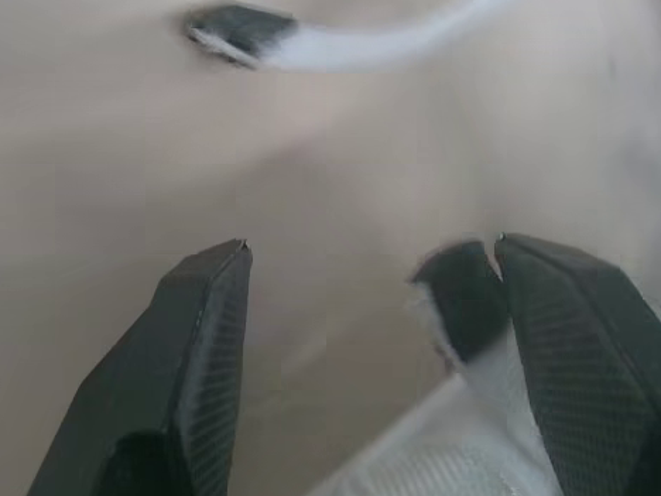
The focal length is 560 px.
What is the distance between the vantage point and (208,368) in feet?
0.23

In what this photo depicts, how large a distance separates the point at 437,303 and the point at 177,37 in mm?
84

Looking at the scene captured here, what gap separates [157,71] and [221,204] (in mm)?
33

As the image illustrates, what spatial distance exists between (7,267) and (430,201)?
0.10 metres

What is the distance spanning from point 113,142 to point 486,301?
0.08 meters

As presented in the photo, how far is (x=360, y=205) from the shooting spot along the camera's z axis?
0.439ft

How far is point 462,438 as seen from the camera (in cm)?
9.1

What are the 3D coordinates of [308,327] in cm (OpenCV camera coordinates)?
(-0.4, 1.5, 10.9)

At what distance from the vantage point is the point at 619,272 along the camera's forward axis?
77 mm

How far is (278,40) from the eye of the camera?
5.44 inches

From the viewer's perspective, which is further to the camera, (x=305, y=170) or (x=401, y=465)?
(x=305, y=170)

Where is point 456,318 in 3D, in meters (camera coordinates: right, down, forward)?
(0.022, 0.012, 0.096)

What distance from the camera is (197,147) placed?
0.12 m

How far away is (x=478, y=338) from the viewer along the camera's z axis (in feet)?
0.32

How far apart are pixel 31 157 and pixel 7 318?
3.0cm

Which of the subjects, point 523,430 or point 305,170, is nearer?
point 523,430

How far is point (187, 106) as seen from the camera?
4.74 inches

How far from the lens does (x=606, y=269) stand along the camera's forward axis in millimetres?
78

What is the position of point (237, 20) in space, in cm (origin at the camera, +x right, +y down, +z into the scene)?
(-2.3, -5.6, 13.4)

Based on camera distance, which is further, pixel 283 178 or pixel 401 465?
pixel 283 178
